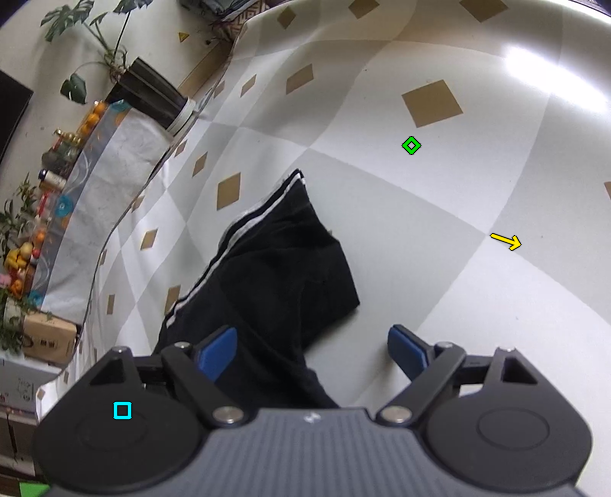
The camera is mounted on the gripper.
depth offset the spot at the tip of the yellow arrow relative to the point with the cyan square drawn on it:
8.4 cm
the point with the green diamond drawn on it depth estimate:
19.6 cm
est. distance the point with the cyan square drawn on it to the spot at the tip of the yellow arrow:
19.1 cm
